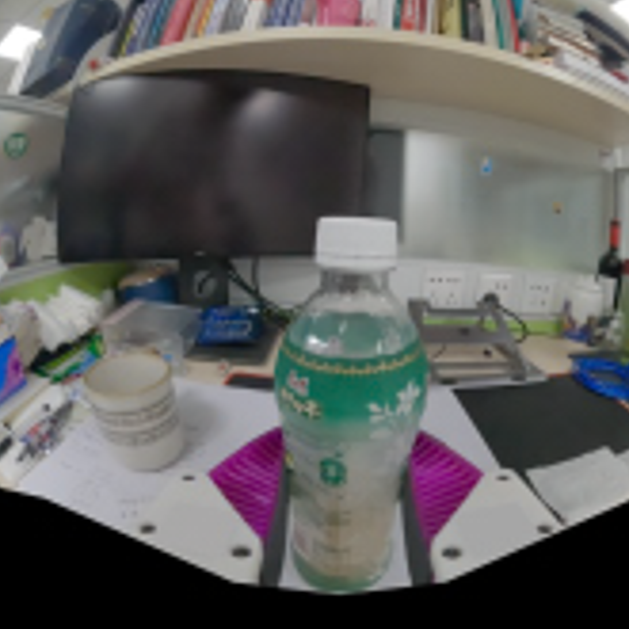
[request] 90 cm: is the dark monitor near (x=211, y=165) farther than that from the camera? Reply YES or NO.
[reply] NO.
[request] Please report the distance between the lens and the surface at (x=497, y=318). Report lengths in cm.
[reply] 55.5 cm.
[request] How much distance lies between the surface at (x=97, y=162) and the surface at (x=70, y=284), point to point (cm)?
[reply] 22.1 cm.
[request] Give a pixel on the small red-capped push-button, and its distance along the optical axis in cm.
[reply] I don't see the small red-capped push-button anywhere in the frame.
